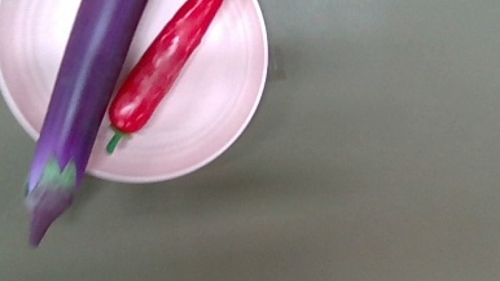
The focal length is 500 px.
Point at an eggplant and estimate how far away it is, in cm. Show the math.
Pixel: (101, 47)
Endpoints: (60, 63), (115, 84)
Span in the image = √((115 − 60)² + (84 − 63)²) = 59 px
Real span ≈ 3.9 cm
Distance from the camera = focal length × real span / span in the image = 500 × 3.9 / 59 = 33.1 cm
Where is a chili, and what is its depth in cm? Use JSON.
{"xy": [172, 53], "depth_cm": 37.6}
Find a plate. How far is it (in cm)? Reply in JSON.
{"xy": [218, 104], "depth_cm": 40.9}
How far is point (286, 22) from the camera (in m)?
0.40
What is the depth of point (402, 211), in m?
0.46
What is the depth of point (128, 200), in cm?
42.9
